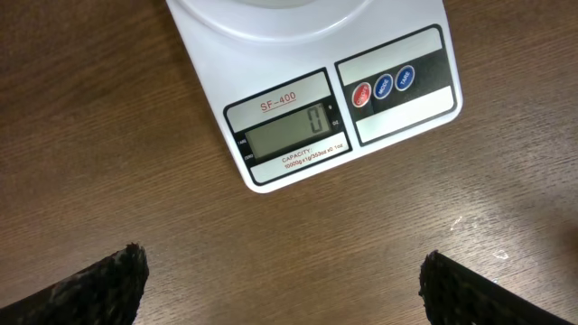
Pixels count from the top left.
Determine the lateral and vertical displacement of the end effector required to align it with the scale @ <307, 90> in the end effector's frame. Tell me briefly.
Just 1.2 centimeters to the right and 3.3 centimeters up.

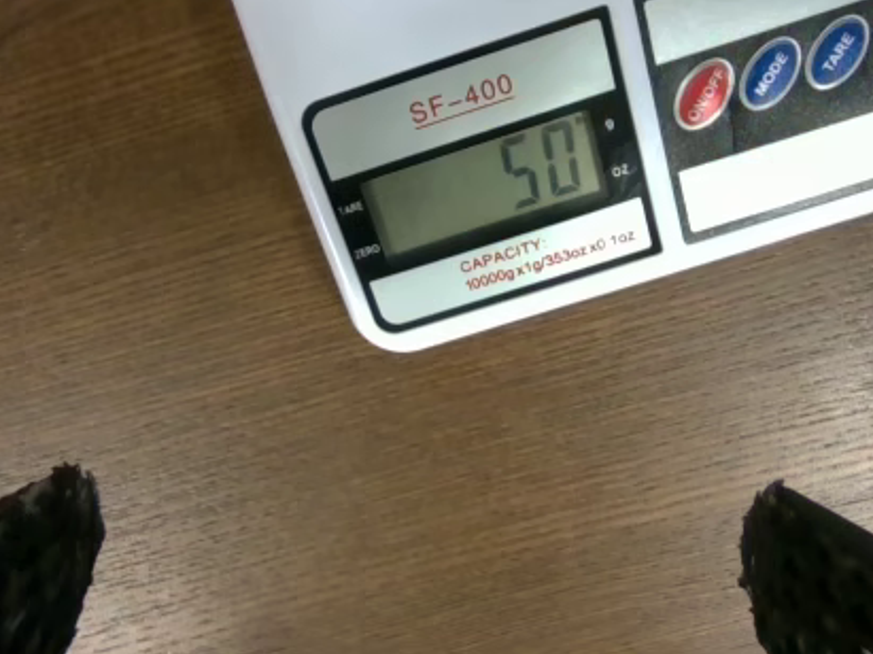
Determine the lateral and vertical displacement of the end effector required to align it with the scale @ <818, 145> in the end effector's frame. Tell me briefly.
Just 8.6 centimeters to the right and 3.1 centimeters up.

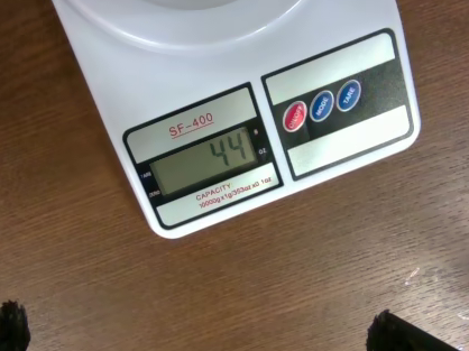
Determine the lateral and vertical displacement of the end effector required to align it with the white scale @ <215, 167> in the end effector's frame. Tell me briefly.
Just 0.6 centimeters to the right and 0.5 centimeters up.

